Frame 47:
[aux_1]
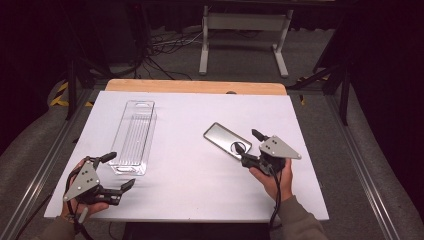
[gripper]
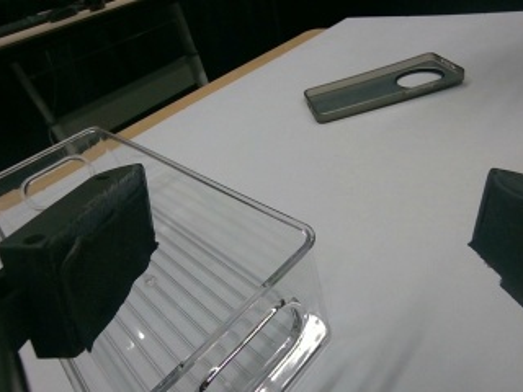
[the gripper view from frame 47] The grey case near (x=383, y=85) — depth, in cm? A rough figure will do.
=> About 41 centimetres.
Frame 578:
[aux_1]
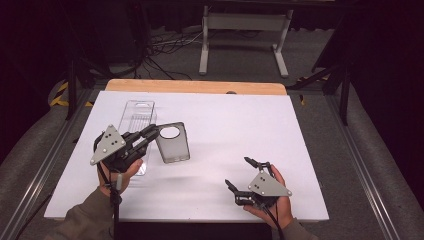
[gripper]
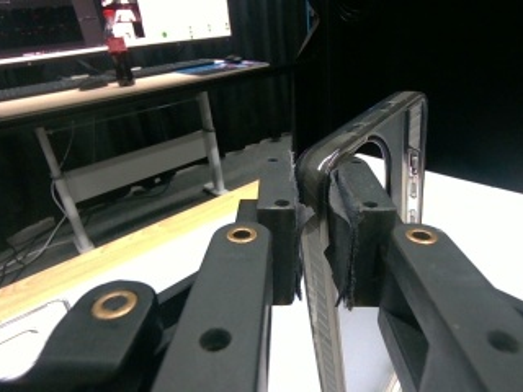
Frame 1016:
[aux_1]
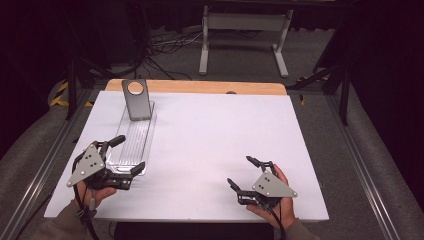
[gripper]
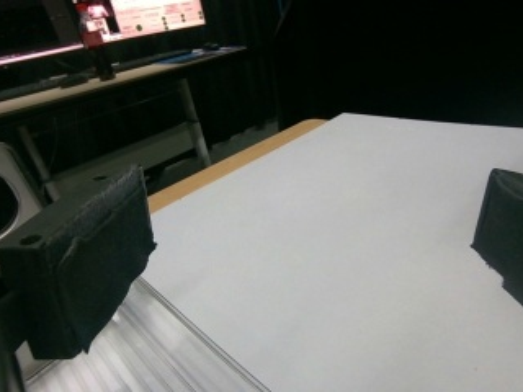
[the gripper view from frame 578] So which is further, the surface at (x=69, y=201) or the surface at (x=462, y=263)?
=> My answer is the surface at (x=69, y=201).
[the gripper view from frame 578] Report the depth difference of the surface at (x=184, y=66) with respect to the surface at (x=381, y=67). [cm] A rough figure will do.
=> By about 27 centimetres.
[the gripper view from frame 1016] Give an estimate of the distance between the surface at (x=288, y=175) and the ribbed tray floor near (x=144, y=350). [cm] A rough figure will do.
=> 31 centimetres or so.
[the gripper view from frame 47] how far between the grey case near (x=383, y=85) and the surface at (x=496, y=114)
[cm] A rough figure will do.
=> 13 centimetres or so.
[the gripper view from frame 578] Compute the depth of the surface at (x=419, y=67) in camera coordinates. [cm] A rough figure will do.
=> Looks like 121 centimetres.
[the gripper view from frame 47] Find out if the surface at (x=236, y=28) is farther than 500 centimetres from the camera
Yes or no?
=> No.
